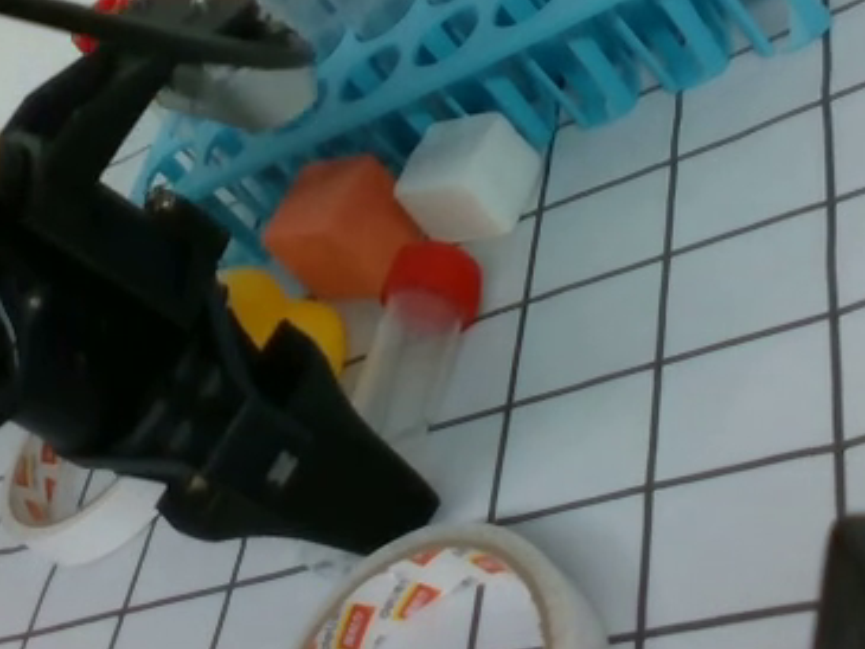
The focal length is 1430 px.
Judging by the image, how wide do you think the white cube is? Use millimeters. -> 40 millimeters
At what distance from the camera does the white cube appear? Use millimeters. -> 425 millimeters
